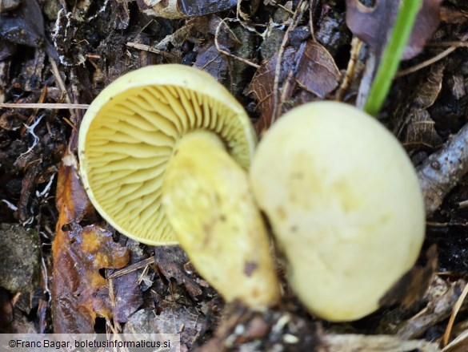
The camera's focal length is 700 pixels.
* **the mushroom stem physical width:** 2 cm
* **the mushroom cap seen at column 339, row 206 len:** 4 cm
* **breadth of the upturned mushroom seen at column 179, row 173:** 4 cm
